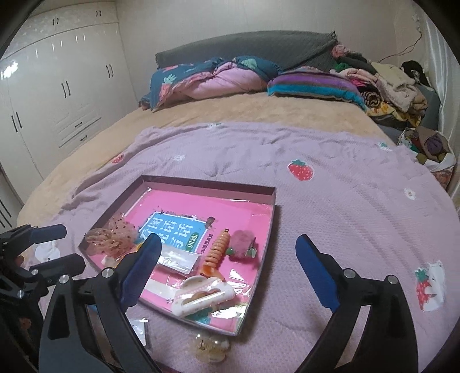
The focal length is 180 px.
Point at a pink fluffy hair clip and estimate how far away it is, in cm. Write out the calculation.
Position in the image: (241, 248)
Edges: (228, 245), (254, 245)
Apparent size = 254 - 228 = 26 px
Actual size ≈ 3.4 cm
Depth = focal length * actual size / apparent size = 180 * 3.4 / 26 = 23.5 cm
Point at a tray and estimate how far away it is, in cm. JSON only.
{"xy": [154, 202], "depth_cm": 35.0}
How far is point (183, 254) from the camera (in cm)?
22.9
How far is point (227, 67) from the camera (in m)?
1.082
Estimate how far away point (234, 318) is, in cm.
16.5
